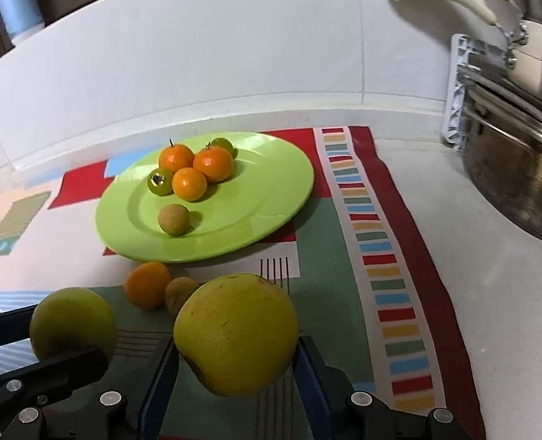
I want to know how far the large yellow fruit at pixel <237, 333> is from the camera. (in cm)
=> It's roughly 9.1 cm from the lens.
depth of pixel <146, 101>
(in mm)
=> I'd say 351 mm.
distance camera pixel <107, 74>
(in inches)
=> 12.4 in.
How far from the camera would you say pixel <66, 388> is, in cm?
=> Looks like 8.3 cm.
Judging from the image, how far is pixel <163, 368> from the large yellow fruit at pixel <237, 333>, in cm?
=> Best guess: 3.0 cm.
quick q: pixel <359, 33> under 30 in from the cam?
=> Yes.
